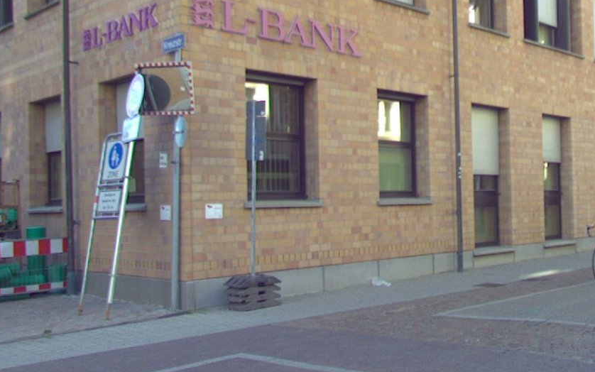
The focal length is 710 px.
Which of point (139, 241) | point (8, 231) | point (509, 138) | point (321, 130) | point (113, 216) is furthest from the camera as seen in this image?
point (509, 138)

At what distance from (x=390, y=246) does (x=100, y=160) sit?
5297mm

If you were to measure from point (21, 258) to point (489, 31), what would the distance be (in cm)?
1042

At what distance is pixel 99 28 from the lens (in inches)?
482

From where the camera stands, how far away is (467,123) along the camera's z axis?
14.9 meters

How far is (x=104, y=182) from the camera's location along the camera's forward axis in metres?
10.5

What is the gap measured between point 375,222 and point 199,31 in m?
4.67

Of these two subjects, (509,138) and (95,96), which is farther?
(509,138)

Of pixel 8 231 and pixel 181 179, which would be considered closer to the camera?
pixel 181 179

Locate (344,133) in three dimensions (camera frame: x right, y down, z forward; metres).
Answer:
(0.86, -0.90, 12.46)

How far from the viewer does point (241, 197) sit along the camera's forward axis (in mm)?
10965

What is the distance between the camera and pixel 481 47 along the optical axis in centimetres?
1533

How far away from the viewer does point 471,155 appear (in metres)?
14.9

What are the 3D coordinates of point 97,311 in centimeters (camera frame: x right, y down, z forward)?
(-293, 181, 1099)

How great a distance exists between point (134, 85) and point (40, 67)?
482 centimetres

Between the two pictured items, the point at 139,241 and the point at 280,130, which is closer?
the point at 139,241

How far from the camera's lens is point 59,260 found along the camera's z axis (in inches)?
519

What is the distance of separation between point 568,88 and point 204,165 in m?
11.3

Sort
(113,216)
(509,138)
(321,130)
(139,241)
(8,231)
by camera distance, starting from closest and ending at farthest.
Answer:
(113,216)
(139,241)
(321,130)
(8,231)
(509,138)

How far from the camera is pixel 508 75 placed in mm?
16040

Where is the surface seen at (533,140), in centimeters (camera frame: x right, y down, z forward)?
(574, -108, 1665)

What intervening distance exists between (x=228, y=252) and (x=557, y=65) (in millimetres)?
10914

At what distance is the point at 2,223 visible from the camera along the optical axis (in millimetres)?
13033
